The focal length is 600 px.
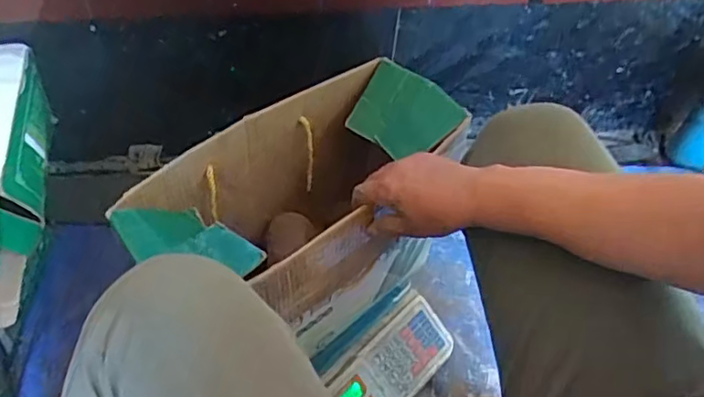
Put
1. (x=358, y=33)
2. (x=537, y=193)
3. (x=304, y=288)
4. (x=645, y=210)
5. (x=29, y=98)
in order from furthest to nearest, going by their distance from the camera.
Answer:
(x=358, y=33) > (x=29, y=98) > (x=304, y=288) > (x=537, y=193) > (x=645, y=210)

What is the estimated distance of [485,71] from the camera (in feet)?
3.392

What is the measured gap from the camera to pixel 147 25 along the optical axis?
31.03 inches

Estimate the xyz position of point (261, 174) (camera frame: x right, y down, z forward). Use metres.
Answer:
(-0.103, -0.027, 0.676)

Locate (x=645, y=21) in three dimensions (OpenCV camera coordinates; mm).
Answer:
(449, -271, 918)

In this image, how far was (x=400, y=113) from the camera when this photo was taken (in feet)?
2.315

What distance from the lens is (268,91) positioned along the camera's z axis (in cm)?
95.3

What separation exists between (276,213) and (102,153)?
0.379 meters

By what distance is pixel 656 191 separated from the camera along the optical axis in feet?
1.372

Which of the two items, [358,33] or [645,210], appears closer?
[645,210]

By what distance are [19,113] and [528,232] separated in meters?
0.606

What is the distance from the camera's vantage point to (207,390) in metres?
0.342

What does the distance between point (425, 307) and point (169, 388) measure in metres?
0.531

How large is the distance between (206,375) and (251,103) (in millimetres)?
673

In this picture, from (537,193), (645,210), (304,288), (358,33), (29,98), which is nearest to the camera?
(645,210)

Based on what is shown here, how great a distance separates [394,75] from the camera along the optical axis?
2.235 feet

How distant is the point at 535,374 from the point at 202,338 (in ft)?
0.834

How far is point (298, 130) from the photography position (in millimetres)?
664

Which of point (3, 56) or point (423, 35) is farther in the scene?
point (423, 35)

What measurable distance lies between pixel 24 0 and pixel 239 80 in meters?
0.301

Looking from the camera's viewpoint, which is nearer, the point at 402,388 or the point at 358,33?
the point at 402,388

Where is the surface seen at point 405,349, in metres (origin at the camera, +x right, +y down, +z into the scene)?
(0.071, 0.201, 0.794)

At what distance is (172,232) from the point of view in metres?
0.528
